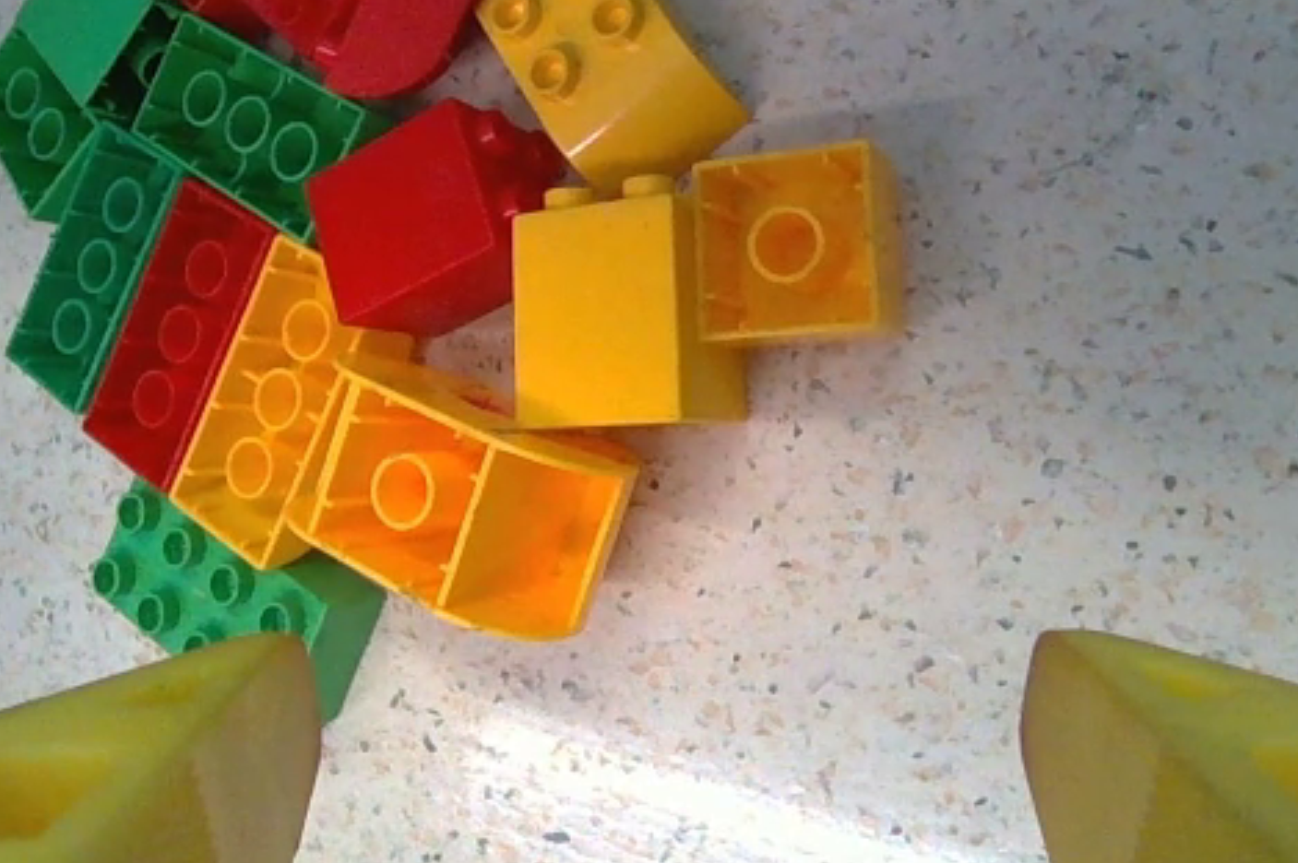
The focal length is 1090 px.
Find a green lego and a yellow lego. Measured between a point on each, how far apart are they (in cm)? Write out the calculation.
Green lego: pixel (89, 269), depth ≈ 25.7 cm
Yellow lego: pixel (613, 81), depth ≈ 20.3 cm
Difference in the image plane ≈ 13.1 cm
Depth difference = 25.7 − 20.3 = 5.4 cm
Total distance = √(difference in the image plane² + depth difference²) = √(13.1² + 5.4²) = 14.2 cm
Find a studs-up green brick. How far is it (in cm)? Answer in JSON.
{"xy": [164, 573], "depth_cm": 23.7}
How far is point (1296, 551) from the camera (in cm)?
16.4
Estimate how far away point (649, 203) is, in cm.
18.3
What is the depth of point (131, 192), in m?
0.257
